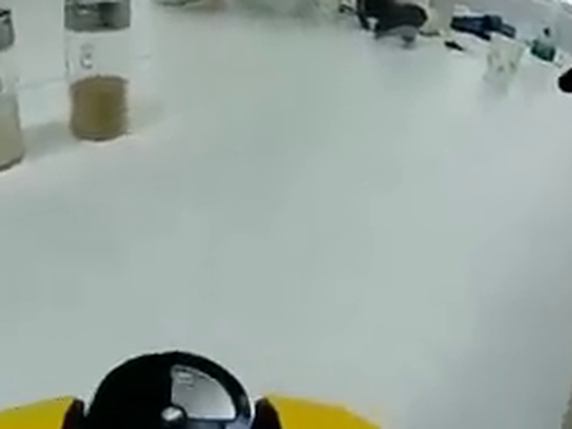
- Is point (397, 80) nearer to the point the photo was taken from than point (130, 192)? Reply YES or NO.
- NO.
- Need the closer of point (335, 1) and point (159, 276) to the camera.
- Point (159, 276).
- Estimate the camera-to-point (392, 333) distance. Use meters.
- Approx. 0.258 m.
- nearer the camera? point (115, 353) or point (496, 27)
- Point (115, 353).
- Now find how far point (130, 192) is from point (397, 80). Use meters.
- Approx. 0.469 m.
